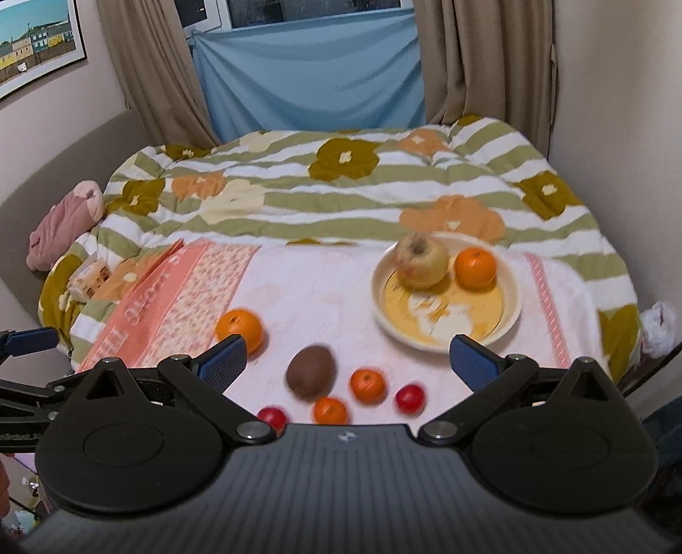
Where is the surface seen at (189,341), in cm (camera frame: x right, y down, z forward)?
(-22.2, 11.4, 40.6)

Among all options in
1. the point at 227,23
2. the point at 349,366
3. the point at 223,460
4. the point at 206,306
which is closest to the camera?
the point at 223,460

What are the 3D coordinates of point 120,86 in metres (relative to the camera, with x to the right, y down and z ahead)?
(-1.268, -0.987, 1.249)

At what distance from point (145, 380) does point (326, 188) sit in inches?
37.41

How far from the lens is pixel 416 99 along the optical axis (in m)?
1.423

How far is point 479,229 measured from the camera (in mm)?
761

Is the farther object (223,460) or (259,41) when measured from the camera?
(259,41)

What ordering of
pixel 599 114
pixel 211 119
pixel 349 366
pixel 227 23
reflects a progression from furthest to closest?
pixel 211 119, pixel 227 23, pixel 599 114, pixel 349 366

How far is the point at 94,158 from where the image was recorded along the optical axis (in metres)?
1.062

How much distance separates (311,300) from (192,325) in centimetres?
18.5

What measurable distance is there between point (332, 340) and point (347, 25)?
1.465 meters

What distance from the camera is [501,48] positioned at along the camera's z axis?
975 millimetres

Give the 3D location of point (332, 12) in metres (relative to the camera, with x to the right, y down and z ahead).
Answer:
(-0.059, -1.191, 1.178)

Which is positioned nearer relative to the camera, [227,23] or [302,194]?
[302,194]

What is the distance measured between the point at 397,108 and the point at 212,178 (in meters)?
0.960

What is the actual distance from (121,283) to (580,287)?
1.096 meters

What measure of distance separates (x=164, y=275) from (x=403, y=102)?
4.577ft

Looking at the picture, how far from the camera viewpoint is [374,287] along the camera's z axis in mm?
407

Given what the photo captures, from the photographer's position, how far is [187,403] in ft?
0.219

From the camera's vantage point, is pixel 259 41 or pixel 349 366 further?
pixel 259 41

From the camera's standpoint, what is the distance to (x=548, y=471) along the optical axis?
0.037 meters

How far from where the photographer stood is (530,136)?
4.173 feet

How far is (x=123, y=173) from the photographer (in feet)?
3.743
